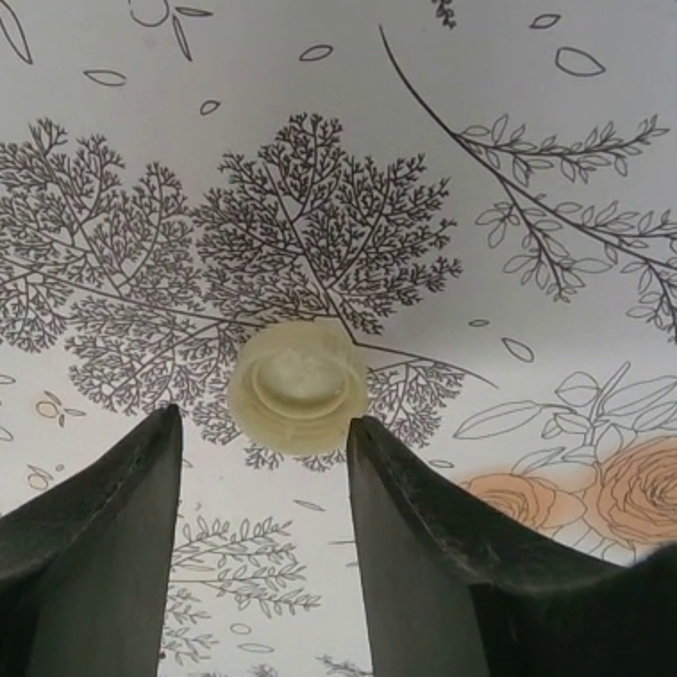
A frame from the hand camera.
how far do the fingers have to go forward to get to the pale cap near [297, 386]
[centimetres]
Approx. 1.0 centimetres.
